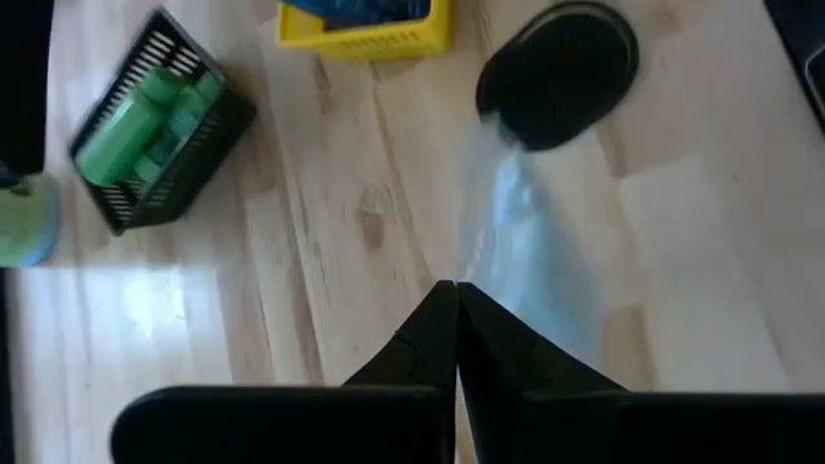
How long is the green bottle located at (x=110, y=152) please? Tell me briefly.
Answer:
Approximately 10.7 cm.
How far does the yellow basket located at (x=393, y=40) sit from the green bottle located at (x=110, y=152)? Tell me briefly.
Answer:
Roughly 22.8 cm.
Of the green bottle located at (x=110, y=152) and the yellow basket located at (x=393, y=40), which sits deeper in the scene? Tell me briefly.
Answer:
It would be the green bottle.
